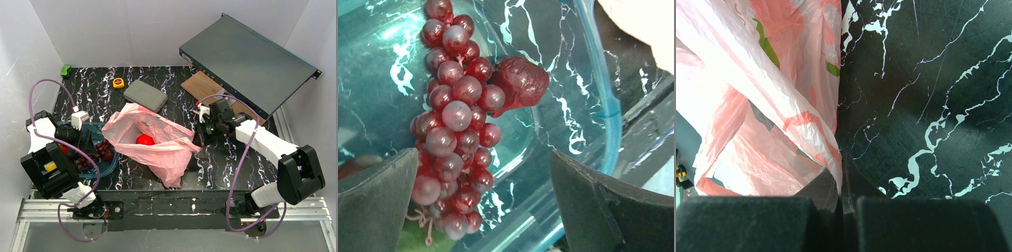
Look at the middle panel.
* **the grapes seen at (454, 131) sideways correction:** 2 centimetres left
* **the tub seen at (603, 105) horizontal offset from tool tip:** 10 centimetres right
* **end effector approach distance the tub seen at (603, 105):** 5 centimetres
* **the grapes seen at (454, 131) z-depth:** 16 centimetres
